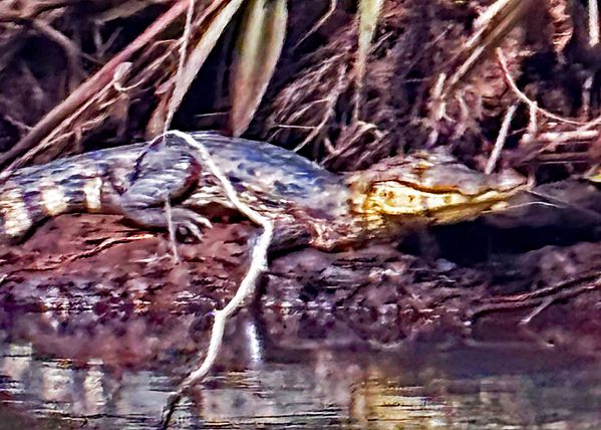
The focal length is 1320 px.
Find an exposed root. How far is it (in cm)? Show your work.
Pixel: (244, 285)
Endpoints: (166, 426), (206, 149)
Size in the image = sqrt((206 - 166)**2 + (426 - 149)**2) = 280 px
Actual size ~ 32.3 cm
Distance = focal length * actual size / size in the image = 1320 * 32.3 / 280 = 152.3 cm
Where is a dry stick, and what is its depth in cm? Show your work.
Pixel: (525, 96)
Endpoints: (497, 58), (583, 125)
Size in the image = sqrt((583 - 497)**2 + (125 - 58)**2) = 109 px
Actual size ~ 12.9 cm
Distance = focal length * actual size / size in the image = 1320 * 12.9 / 109 = 156.2 cm
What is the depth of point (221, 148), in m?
1.584
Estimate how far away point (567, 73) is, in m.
1.549
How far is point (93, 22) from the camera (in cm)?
158.4
